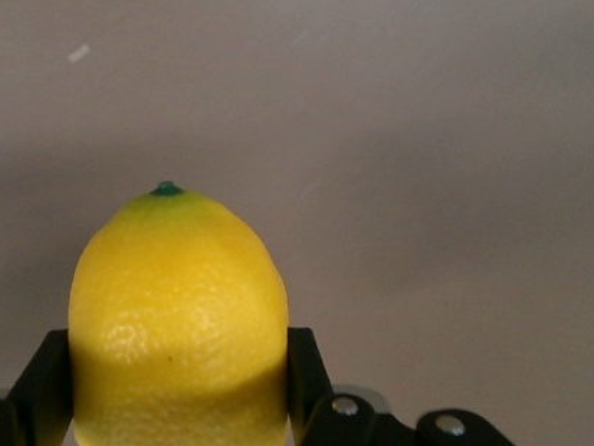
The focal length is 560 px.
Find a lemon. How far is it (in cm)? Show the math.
Location: (179, 314)
Endpoints: (69, 338), (285, 338)
Size in pixels = 285 - 69 = 216 px
True size: about 5.6 cm
Depth = focal length * true size / size in pixels = 560 * 5.6 / 216 = 14.5 cm
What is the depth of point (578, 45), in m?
0.30
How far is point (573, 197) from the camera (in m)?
0.31
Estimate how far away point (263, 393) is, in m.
0.14
